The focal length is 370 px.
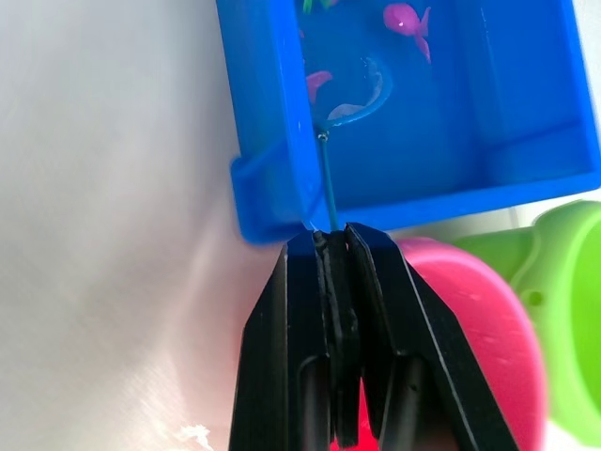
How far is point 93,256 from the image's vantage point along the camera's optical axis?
157 mm

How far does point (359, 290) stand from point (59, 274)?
0.137m

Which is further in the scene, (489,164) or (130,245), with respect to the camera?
(489,164)

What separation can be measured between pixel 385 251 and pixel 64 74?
16.4cm

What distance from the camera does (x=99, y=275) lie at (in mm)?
157

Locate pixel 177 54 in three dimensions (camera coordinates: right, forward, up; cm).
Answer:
(-6.2, 18.4, 8.4)

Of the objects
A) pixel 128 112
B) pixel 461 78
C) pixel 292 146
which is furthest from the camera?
pixel 461 78

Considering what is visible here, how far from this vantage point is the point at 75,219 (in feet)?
0.512

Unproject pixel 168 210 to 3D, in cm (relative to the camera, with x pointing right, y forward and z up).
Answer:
(-6.2, 17.3, 0.5)

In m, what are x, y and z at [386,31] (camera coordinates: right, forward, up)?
(0.052, 0.228, 0.118)

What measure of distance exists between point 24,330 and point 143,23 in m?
0.146

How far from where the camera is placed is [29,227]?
0.149 meters

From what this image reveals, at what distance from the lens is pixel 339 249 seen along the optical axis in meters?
0.081

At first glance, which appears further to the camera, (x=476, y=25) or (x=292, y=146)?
(x=476, y=25)

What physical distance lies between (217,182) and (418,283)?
0.444ft

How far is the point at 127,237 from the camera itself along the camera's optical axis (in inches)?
6.45

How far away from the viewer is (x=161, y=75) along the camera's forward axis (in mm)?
179

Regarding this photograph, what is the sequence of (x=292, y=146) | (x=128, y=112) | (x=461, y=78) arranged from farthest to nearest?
(x=461, y=78) > (x=128, y=112) > (x=292, y=146)

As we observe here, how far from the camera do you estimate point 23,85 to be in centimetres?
15.4

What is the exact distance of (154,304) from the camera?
0.542ft

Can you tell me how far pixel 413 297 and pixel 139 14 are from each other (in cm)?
18.8

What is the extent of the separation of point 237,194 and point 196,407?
0.331 ft
